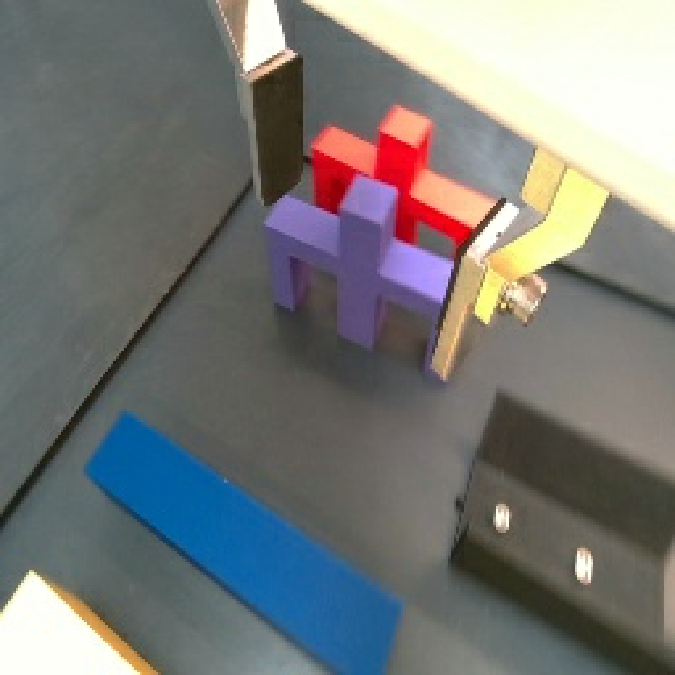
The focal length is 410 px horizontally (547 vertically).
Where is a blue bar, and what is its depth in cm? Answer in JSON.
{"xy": [322, 602], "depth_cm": 22.0}
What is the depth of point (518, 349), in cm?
33.6
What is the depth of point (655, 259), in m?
0.35
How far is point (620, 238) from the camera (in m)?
0.35
